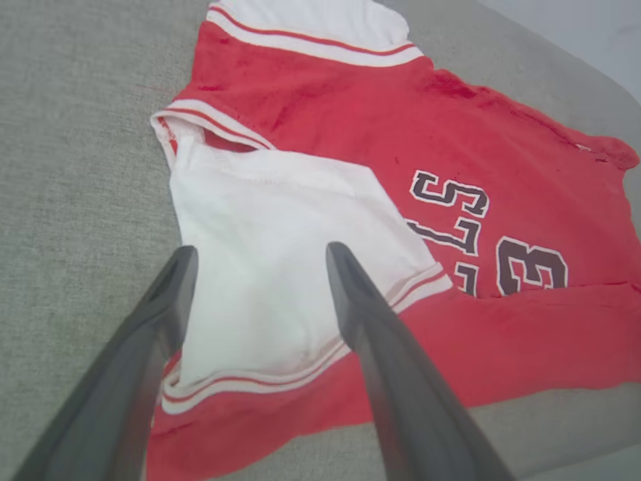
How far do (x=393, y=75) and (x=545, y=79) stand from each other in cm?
25.0

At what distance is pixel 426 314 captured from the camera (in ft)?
0.678

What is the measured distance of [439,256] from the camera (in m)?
0.223

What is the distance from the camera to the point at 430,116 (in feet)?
0.836

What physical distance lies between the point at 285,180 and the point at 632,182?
0.436 meters

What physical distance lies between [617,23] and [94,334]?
977 mm

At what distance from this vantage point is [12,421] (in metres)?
0.111

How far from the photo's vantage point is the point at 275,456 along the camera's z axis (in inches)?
6.21

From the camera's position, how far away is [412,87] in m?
0.251

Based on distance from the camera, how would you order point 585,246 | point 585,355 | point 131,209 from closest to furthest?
point 131,209 → point 585,355 → point 585,246

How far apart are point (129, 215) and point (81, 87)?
0.241 feet

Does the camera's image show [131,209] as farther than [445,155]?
No

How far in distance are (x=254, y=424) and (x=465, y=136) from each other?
0.250 m

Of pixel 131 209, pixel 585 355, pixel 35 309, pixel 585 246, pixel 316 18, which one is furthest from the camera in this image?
pixel 585 246

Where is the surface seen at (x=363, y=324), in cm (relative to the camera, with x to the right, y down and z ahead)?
(1.0, 1.9, 7.8)

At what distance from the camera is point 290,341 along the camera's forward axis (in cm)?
15.2

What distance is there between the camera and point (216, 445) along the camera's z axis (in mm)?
137

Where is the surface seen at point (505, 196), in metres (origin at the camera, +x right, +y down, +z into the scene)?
(0.143, -0.035, 0.271)

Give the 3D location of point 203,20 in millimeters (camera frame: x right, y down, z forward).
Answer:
(-74, -141, 194)

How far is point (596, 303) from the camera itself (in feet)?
0.933

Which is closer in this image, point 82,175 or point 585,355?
point 82,175

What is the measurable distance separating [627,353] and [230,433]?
1.079 ft

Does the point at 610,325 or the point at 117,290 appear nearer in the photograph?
the point at 117,290
